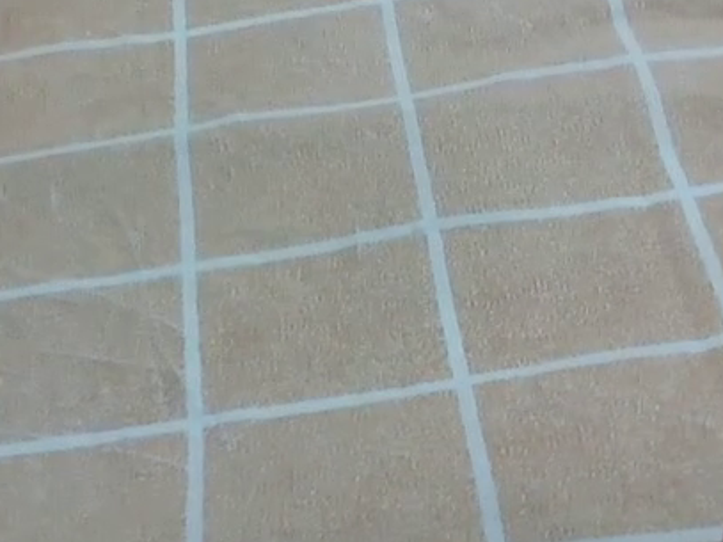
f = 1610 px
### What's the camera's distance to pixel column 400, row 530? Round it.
I'd say 11 inches.

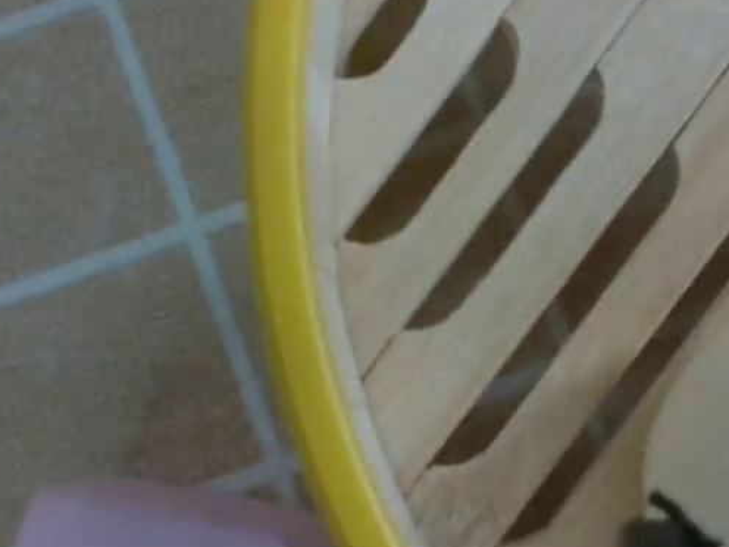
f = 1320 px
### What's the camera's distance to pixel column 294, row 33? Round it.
I'd say 6 inches.

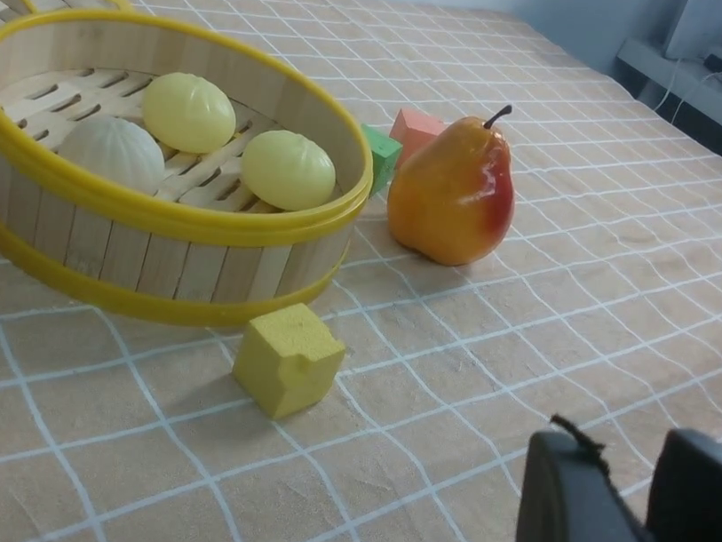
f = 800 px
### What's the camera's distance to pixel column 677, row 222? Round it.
I'd say 30 inches.

